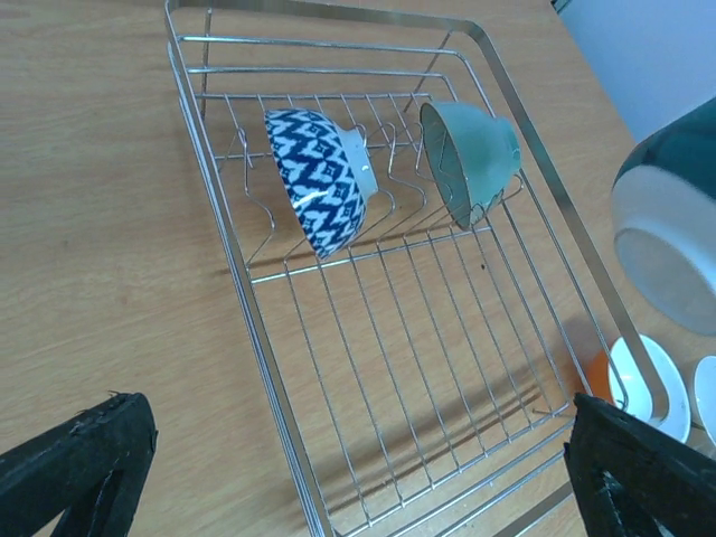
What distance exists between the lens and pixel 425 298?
0.425 metres

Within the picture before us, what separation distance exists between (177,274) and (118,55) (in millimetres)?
210

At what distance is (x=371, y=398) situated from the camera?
36.7 cm

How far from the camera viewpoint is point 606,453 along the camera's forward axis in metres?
0.080

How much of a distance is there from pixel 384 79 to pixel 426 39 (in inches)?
4.74

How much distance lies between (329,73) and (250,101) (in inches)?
4.22

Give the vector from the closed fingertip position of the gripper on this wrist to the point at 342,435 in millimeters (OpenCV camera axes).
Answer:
(-10, 101, 251)

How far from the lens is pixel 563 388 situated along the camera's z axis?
1.483 ft

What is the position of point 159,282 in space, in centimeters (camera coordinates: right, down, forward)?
(-14.7, 1.3, 32.9)

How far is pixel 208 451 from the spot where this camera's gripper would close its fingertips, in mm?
250

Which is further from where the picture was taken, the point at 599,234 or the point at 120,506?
the point at 599,234

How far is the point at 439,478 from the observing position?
0.367m

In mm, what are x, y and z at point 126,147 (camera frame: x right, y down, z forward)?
(-186, -97, 355)

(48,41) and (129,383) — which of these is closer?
(129,383)

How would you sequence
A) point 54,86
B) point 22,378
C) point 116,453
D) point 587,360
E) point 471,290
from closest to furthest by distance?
point 116,453
point 22,378
point 54,86
point 471,290
point 587,360

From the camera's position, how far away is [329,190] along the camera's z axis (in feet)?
0.920

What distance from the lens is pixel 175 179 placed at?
0.363m

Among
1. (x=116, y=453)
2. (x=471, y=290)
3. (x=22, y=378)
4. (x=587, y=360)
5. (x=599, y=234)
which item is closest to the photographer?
(x=116, y=453)

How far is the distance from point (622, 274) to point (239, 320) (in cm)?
50.2

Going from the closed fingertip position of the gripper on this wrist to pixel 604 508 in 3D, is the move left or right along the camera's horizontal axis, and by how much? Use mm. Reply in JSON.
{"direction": "right", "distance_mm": 46}

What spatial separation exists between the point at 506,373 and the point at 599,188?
0.354 meters

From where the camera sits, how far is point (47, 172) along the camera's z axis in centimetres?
32.3

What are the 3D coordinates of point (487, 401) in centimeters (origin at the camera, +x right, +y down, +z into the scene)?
(12.6, 12.9, 41.5)

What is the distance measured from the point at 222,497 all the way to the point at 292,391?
8.6cm

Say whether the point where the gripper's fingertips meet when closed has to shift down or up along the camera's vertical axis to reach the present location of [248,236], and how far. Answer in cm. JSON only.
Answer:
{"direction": "up", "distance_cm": 5.8}

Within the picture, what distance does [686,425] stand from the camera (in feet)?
1.440
